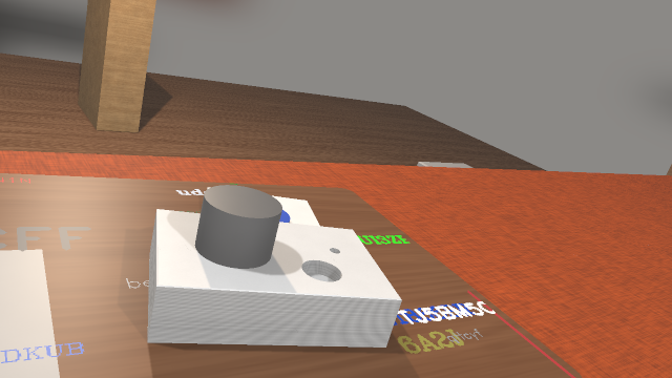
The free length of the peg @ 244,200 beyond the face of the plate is 3 cm.
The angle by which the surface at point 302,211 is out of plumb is 90 deg.
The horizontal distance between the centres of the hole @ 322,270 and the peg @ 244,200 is 5 cm.
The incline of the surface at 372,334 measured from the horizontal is 90 deg.
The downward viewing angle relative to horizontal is 19 deg.
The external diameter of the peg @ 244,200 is 4 cm.
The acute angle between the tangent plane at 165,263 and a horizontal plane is 0 deg.
